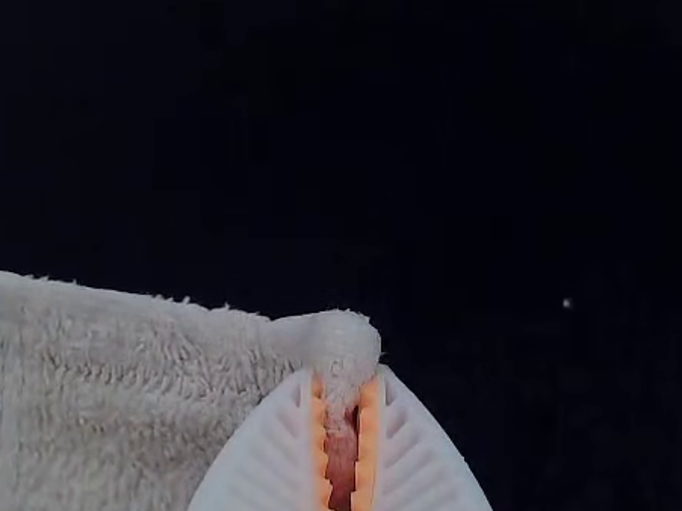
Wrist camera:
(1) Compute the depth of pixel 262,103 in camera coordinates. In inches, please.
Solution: approx. 14.1 in
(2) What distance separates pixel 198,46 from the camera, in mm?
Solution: approx. 385 mm
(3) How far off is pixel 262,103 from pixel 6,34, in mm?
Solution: approx. 161 mm
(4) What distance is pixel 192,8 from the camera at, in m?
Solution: approx. 0.406 m
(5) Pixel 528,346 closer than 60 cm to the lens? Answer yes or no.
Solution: yes
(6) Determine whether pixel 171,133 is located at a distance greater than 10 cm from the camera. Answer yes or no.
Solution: yes
